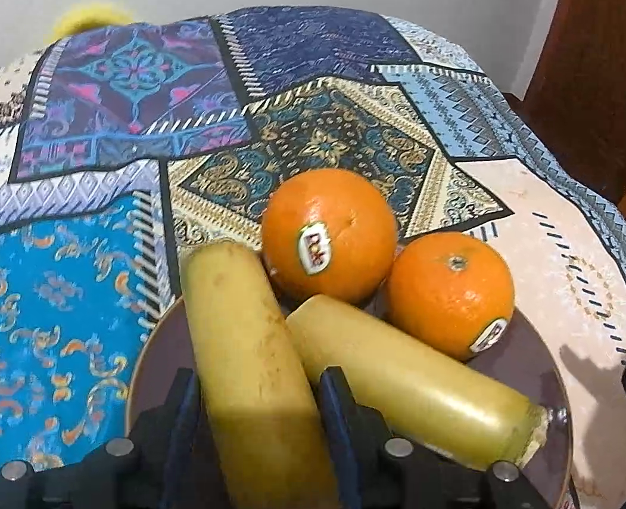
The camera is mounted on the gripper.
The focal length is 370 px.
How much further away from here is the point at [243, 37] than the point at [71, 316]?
Around 0.212 m.

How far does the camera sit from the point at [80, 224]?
Around 0.198 m.

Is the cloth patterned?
Yes, it is patterned.

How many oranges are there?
There are two oranges.

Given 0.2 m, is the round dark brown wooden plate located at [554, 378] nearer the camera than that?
Yes.

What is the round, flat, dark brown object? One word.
Plate

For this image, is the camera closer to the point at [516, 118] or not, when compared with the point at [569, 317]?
No.

